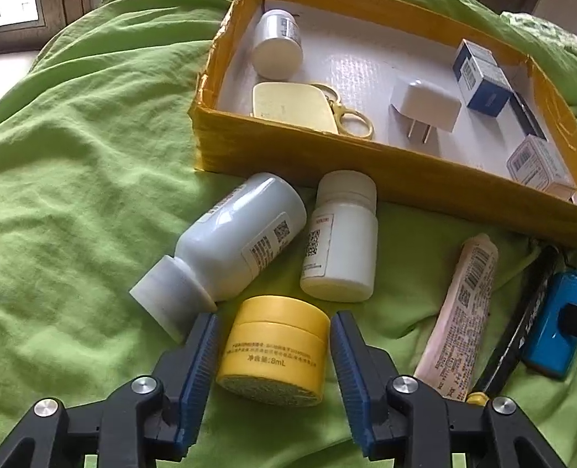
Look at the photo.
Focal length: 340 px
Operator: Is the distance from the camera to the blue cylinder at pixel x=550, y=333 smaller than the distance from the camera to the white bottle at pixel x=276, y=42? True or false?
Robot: true
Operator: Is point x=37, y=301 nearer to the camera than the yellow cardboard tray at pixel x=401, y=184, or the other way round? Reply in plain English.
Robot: Point x=37, y=301 is closer.
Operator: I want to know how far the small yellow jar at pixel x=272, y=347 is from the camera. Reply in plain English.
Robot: Estimated at 9.3 cm.
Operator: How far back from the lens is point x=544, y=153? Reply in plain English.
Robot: Looks like 18.7 cm.
